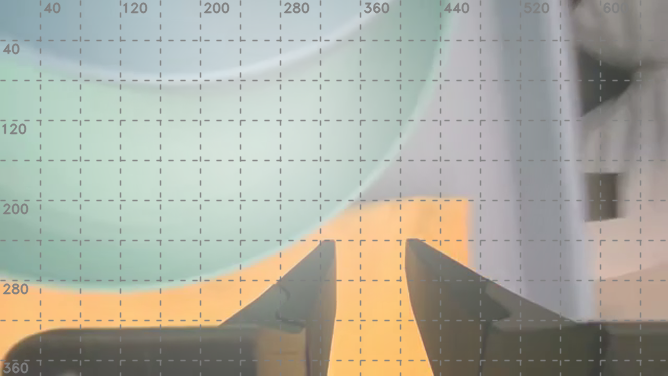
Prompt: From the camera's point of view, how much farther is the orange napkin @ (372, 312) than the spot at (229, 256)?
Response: 2.4 centimetres

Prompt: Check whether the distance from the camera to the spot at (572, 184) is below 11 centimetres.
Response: No

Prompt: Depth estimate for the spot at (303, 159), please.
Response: 15.2 centimetres

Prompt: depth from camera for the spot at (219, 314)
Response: 15.1 centimetres

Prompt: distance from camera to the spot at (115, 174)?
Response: 14.4 centimetres

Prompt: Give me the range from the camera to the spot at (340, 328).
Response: 15.9 centimetres

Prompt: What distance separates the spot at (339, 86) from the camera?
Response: 15.4 centimetres

